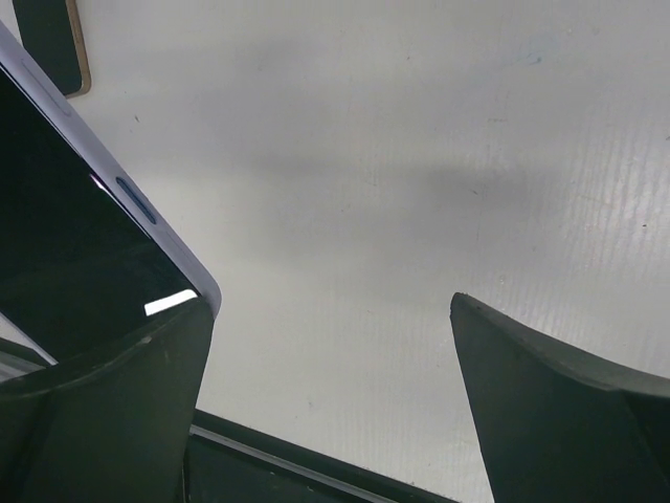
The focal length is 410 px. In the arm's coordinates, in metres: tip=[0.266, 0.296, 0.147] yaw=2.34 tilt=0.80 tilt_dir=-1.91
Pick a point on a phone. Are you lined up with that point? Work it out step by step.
Phone: at (49, 25)
Going straight down, the gripper lands at: (419, 248)
Gap right in the image ~ -0.341 m
Gap up in the image ~ 0.184 m
Image right, in the arm's axes = (cos(yaw), sin(yaw)) = (cos(2.34), sin(2.34)) = (-0.696, 0.718)
Image up, in the arm's axes = (-sin(yaw), cos(yaw)) = (-0.718, -0.696)
Move = gap right * image right + gap up * image up = -0.341 * (-0.696, 0.718) + 0.184 * (-0.718, -0.696) = (0.105, -0.373) m
Goal = tip + move = (0.266, 0.296) + (0.105, -0.373) = (0.371, -0.077) m
Distance to move = sqrt(0.105**2 + (-0.373)**2) = 0.387 m
Lined up (within 0.02 m)? 0.387 >= 0.02, so no
